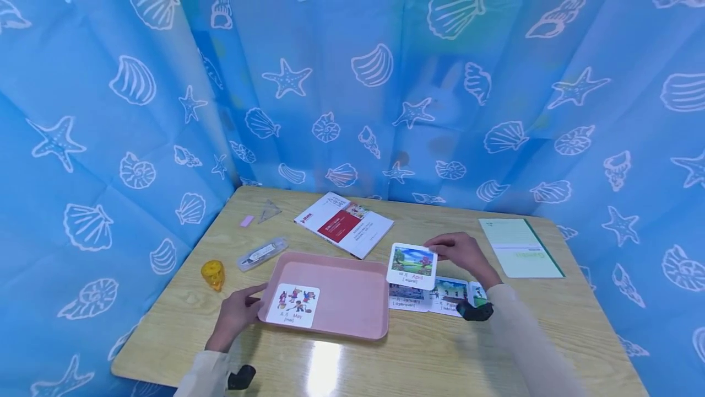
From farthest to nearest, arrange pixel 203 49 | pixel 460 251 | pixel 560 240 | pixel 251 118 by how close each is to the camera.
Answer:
1. pixel 560 240
2. pixel 251 118
3. pixel 203 49
4. pixel 460 251

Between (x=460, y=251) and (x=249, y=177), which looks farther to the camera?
(x=249, y=177)

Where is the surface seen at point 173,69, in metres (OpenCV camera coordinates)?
(-0.382, -0.317, 0.602)

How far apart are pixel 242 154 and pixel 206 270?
36.6 cm

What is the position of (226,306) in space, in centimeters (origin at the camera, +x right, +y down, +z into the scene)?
(-22.2, 21.9, 50.5)

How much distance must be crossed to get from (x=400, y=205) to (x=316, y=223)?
272 millimetres

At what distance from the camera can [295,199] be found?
2.873ft

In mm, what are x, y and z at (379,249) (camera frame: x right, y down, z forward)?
(88, 148, 723)

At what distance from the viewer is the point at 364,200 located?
85.3 cm

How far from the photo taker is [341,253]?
2.329 feet

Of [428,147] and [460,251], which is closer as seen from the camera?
[460,251]

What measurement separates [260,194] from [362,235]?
1.237 ft

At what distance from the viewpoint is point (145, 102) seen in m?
0.553

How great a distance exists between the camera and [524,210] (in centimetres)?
84.2

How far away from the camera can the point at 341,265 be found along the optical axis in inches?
27.09

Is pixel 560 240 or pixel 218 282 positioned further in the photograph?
pixel 560 240

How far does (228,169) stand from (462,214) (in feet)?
2.462

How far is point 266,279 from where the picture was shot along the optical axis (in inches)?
25.83

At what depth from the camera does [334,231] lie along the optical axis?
75.8cm

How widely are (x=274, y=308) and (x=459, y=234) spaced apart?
1.436 feet

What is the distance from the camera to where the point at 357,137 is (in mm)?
715

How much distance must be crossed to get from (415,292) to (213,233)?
0.558 meters

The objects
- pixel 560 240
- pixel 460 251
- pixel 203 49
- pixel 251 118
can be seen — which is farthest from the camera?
pixel 560 240
